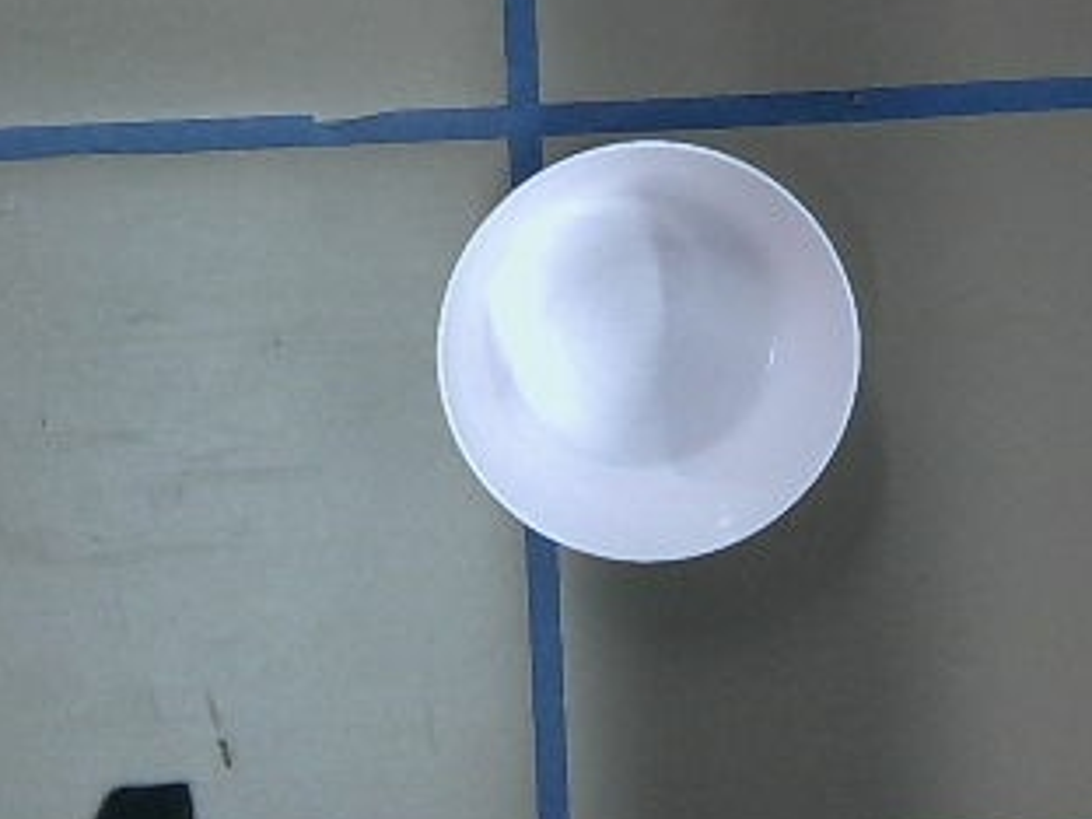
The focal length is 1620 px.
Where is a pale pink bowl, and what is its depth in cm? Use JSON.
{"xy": [649, 351], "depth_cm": 50.0}
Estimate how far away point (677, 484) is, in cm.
49.4
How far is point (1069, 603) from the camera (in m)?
0.511
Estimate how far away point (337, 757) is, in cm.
51.3
